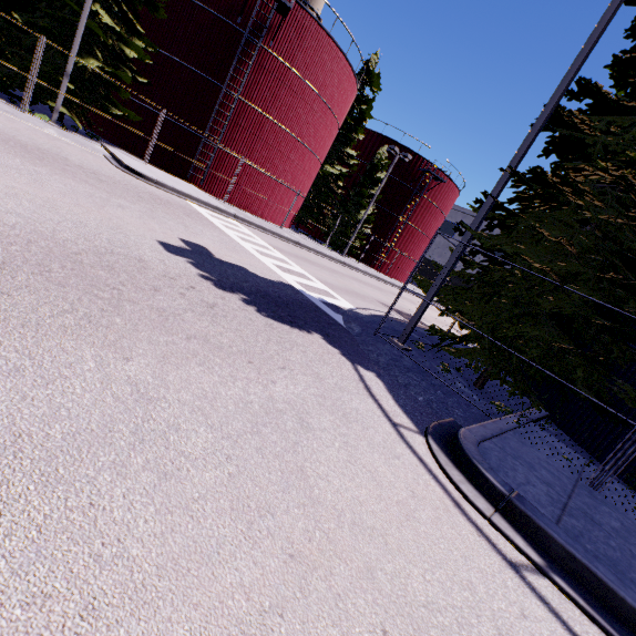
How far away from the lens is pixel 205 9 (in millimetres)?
19562

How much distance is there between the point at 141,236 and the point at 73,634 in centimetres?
728

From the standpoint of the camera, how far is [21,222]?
5141 millimetres

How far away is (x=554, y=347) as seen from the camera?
27.6 feet

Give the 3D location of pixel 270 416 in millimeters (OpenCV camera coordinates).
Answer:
(-528, 1086, 3928)

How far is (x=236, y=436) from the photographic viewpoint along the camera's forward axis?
3340 millimetres

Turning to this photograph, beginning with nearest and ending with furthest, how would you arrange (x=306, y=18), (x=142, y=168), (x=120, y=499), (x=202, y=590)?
(x=202, y=590)
(x=120, y=499)
(x=142, y=168)
(x=306, y=18)

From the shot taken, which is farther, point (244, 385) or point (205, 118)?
point (205, 118)

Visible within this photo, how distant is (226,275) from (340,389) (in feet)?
13.6

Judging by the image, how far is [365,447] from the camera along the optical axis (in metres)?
4.36

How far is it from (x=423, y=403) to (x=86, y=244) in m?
6.61

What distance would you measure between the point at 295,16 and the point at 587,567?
2684cm

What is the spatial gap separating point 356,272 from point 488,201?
57.9ft

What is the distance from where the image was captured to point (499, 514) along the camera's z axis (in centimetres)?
440

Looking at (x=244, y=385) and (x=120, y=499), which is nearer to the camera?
(x=120, y=499)

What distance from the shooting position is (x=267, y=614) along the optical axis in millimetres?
2086

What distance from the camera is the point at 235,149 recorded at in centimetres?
2258

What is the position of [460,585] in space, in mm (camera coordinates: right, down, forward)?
(1210, 2283, 3106)

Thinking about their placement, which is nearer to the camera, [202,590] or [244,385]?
[202,590]

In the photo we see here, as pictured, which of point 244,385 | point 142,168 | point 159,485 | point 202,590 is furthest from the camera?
point 142,168

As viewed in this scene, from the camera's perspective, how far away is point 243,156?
21771 mm

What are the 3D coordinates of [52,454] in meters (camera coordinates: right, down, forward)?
(-1.73, 0.89, 2.25)

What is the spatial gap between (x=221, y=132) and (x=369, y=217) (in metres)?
16.5
